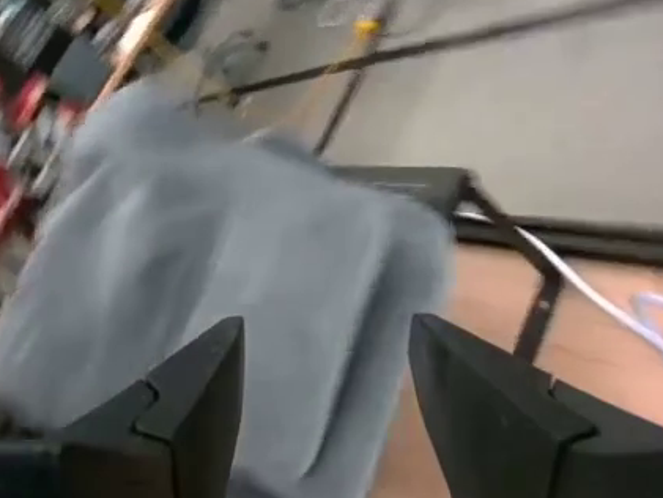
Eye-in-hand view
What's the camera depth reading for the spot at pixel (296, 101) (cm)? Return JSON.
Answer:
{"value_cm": 260.3}
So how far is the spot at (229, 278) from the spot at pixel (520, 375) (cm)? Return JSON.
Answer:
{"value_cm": 16.3}
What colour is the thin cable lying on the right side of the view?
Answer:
White
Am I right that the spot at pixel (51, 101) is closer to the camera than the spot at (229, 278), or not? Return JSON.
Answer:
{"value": false}
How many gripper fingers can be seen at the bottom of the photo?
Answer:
There are two gripper fingers.
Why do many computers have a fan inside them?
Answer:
A fan moves air through the computer to keep its parts from overheating.
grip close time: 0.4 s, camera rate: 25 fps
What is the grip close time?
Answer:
0.4 s
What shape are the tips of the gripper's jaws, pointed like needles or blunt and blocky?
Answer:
Blunt and blocky
